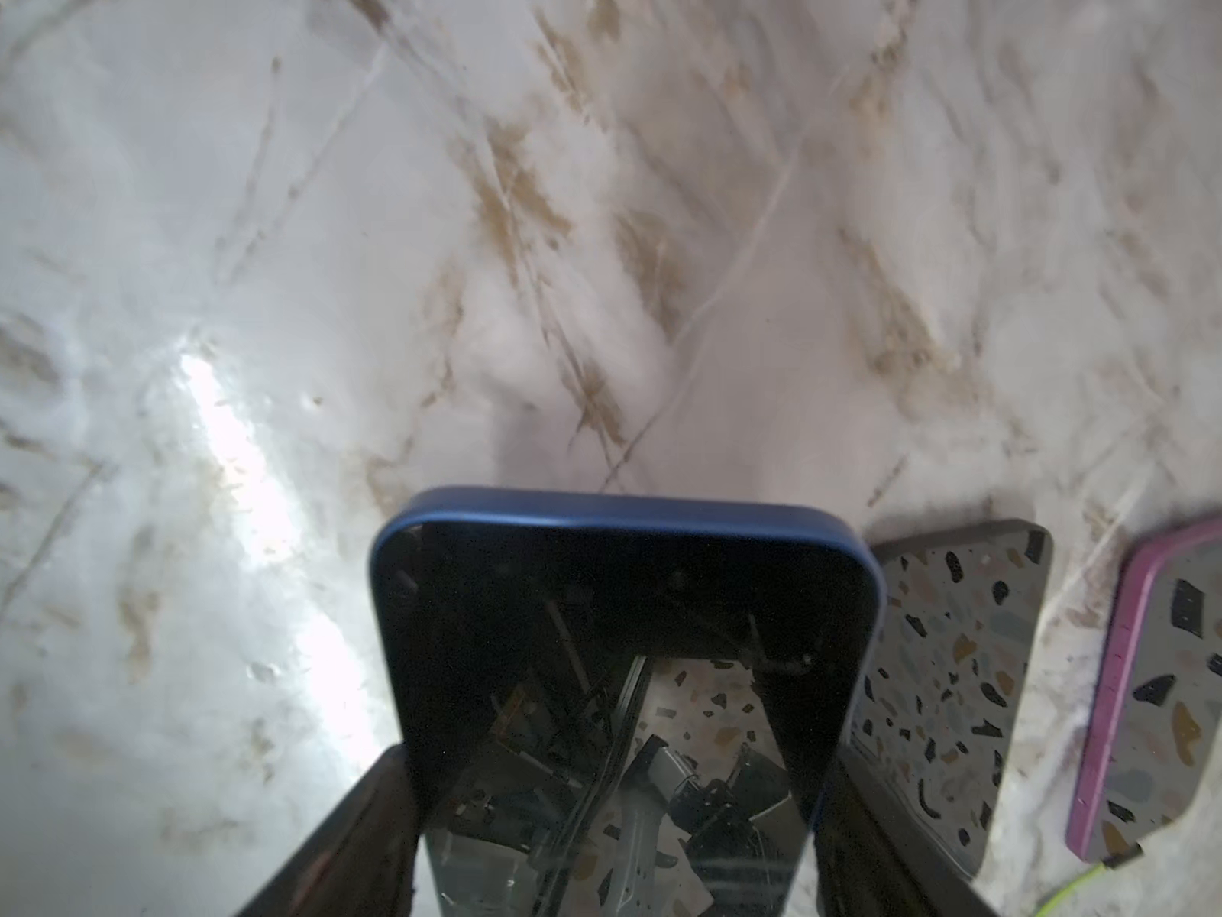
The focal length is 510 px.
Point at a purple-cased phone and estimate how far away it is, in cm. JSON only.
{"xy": [1191, 584], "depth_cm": 19.2}
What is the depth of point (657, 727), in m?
0.08
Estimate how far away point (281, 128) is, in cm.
9.2
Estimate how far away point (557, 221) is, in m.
0.11
